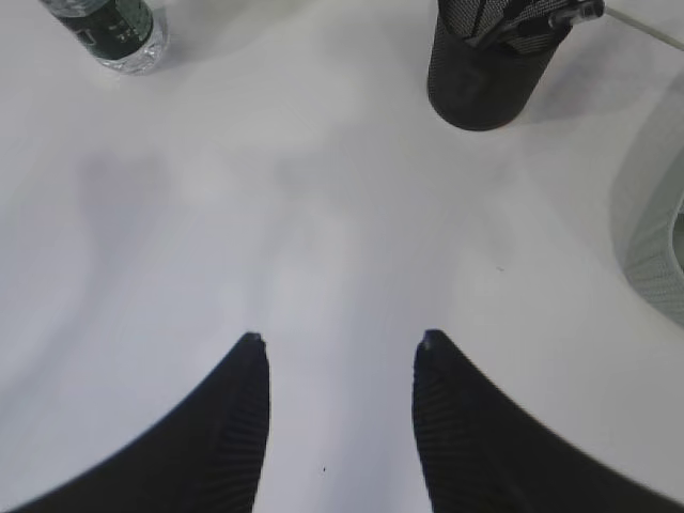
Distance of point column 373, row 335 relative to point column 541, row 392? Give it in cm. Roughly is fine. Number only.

12

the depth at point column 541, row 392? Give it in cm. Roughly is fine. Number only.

36

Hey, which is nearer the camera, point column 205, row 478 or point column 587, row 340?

point column 205, row 478

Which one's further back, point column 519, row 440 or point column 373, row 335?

point column 373, row 335

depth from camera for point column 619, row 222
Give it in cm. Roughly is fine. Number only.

39

